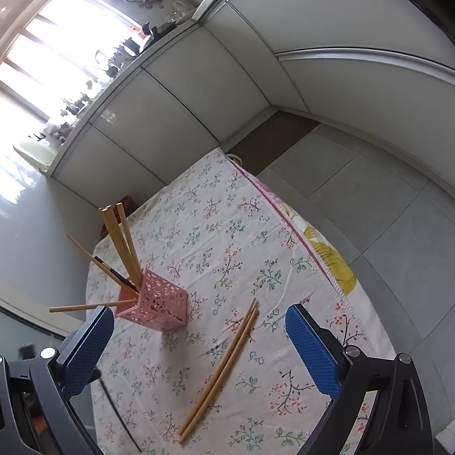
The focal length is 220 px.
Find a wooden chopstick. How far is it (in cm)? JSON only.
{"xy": [223, 362], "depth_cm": 25.6}
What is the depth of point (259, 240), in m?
0.326
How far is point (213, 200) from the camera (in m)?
0.469
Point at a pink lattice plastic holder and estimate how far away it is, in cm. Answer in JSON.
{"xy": [161, 308], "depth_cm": 32.1}
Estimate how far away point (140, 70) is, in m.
0.776
